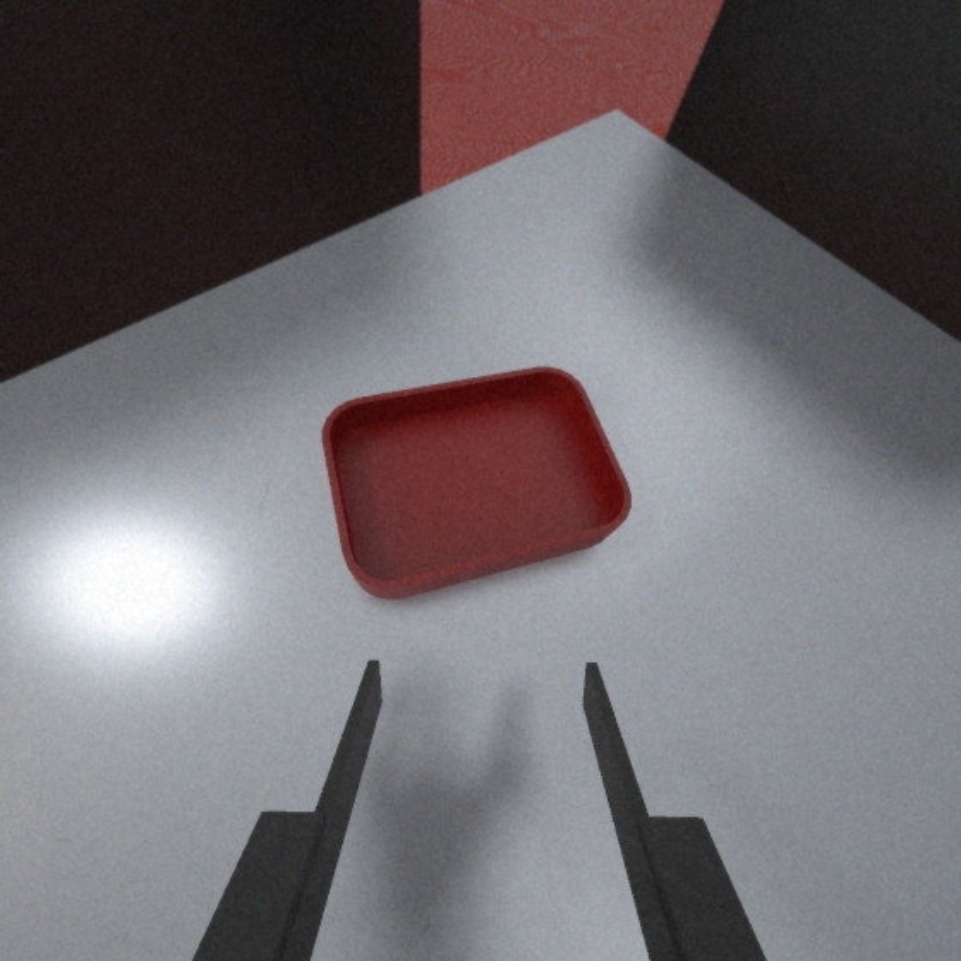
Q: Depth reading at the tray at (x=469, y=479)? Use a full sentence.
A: The depth at the tray is 9.9 inches.
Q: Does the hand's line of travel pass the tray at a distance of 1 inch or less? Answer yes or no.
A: No.
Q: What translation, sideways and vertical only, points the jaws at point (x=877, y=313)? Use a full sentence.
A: In the wrist camera view, aligning the jaws with point (x=877, y=313) takes a move of 11.8 inches right and 5.0 inches up.
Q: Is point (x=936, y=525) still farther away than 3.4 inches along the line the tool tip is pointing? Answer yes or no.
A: Yes.
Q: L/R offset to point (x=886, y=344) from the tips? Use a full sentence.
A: The lateral shift required before the jaws line up with point (x=886, y=344) is 11.6 inches right.
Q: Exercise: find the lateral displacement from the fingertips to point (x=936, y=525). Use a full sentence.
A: Compared with the fingertips, point (x=936, y=525) sits off to the side by 10.6 inches right.
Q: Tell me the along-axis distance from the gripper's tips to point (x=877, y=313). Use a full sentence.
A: In the gripper's forward direction, the gap from the tips to point (x=877, y=313) measures 9.7 inches.
